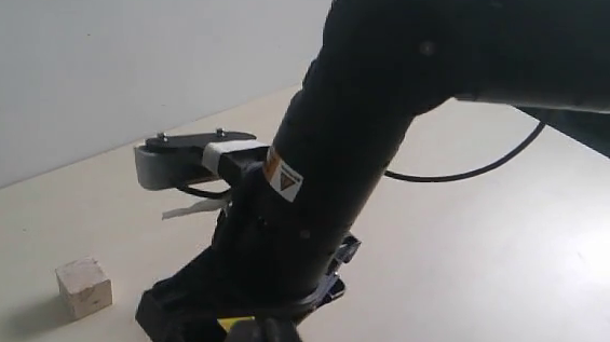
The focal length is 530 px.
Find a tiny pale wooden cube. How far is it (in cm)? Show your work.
Pixel: (83, 281)
Edge pixels: (74, 261), (95, 311)
Span in the image = sqrt((95 - 74)^2 + (311 - 261)^2) = 54 px
Actual span: about 5.4 cm
Distance from the camera = focal length * actual span / span in the image = 530 * 5.4 / 54 = 53.0 cm
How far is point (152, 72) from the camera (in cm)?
69.6
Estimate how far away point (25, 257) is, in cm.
57.6
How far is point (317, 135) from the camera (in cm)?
26.0
